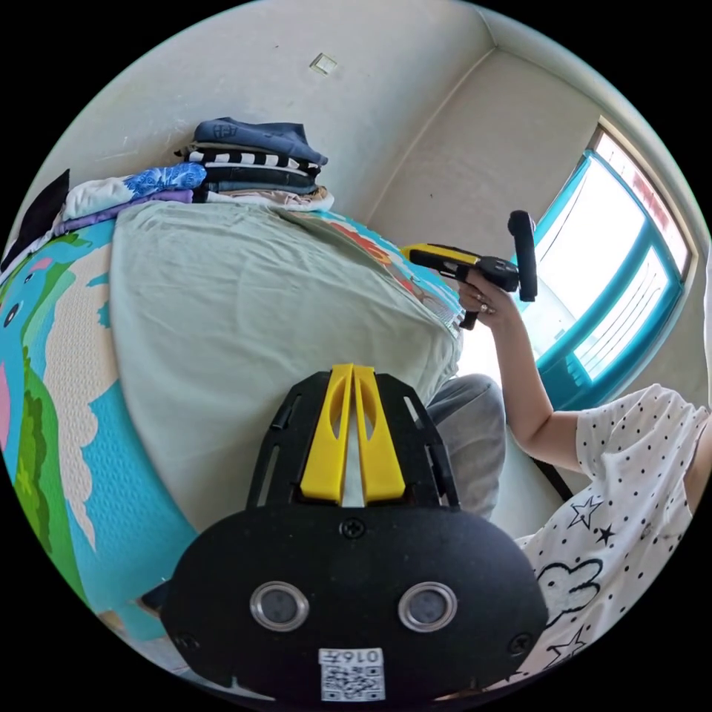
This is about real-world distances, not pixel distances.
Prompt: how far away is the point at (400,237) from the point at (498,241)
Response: Approx. 1.00m.

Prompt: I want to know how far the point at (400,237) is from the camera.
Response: Approx. 1.97m.

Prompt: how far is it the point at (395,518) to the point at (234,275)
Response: Approx. 0.33m.

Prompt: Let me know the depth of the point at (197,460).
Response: Approx. 0.11m.

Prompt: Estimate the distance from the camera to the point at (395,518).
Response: Approx. 0.05m.

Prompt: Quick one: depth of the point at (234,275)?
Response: Approx. 0.25m.

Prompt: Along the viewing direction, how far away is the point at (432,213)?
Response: Approx. 1.71m.

